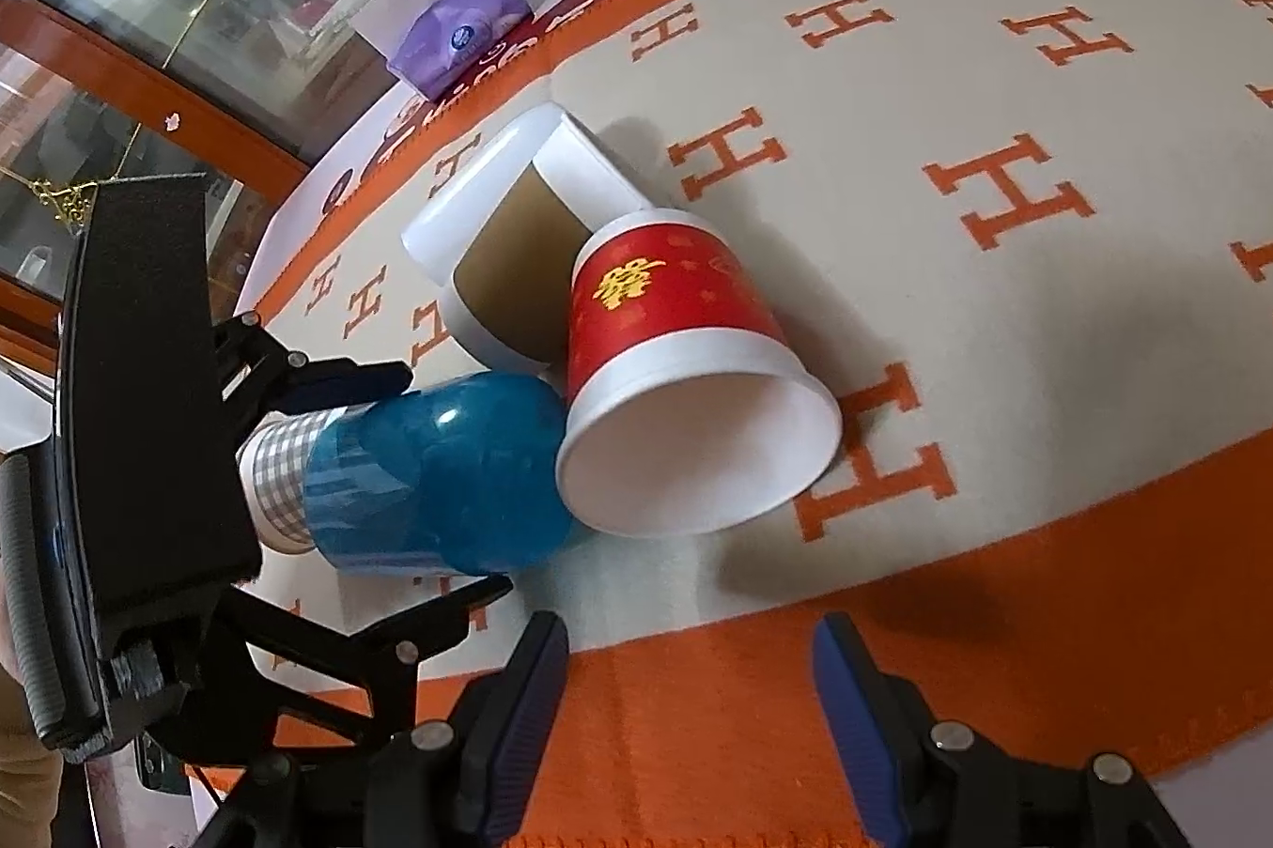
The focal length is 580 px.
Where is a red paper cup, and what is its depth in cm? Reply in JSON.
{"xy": [700, 424], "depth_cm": 13.6}
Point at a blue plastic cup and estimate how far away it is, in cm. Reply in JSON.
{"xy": [440, 478], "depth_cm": 16.3}
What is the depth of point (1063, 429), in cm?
13.2
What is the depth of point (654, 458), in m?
0.141
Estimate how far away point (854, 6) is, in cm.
21.1
